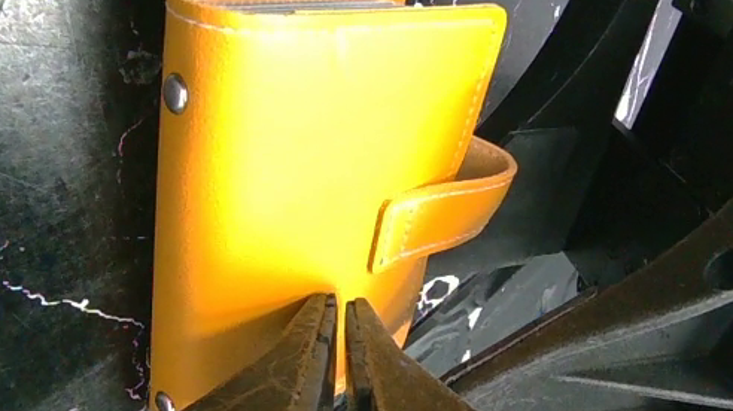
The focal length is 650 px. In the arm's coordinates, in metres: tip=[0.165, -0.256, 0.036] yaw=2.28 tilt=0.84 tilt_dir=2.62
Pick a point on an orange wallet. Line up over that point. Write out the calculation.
Orange wallet: pixel (328, 176)
Going straight down, the gripper lands at: (253, 253)
Offset right in the picture ≈ -0.003 m
Offset up in the picture ≈ 0.037 m
Picture right, in the arm's axes = (cos(yaw), sin(yaw)) = (cos(2.28), sin(2.28)) = (-0.651, 0.759)
Picture up, in the arm's axes = (-sin(yaw), cos(yaw)) = (-0.759, -0.651)
Move = offset right × picture right + offset up × picture up = -0.003 × (-0.651, 0.759) + 0.037 × (-0.759, -0.651) = (-0.026, -0.026) m
Target = tip + move = (0.165, -0.256) + (-0.026, -0.026) = (0.139, -0.282) m
Length of the move = √((-0.026)² + (-0.026)²) = 0.037 m
Lined up before moving (within 0.02 m)? 0.037 ≥ 0.02, so no
